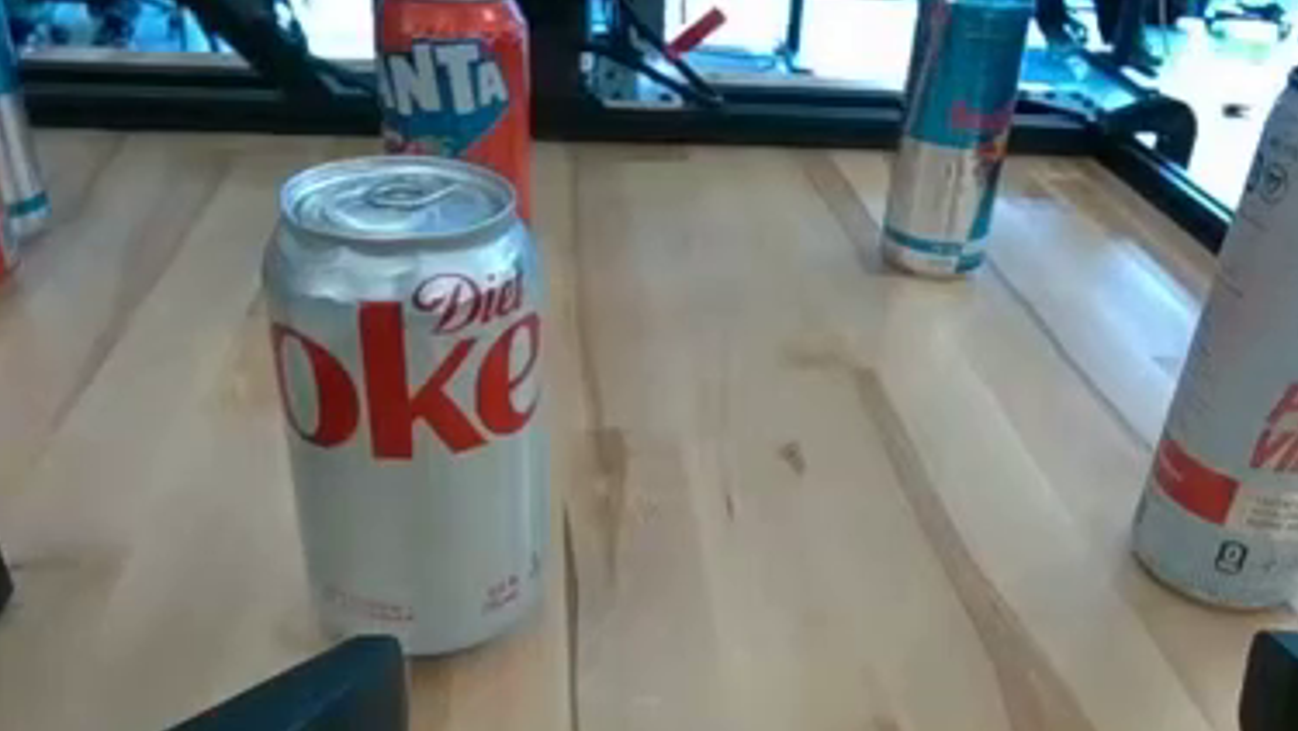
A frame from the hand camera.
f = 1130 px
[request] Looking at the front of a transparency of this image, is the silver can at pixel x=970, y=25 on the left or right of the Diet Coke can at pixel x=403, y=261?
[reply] right
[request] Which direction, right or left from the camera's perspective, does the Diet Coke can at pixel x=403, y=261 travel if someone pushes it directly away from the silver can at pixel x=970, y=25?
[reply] left
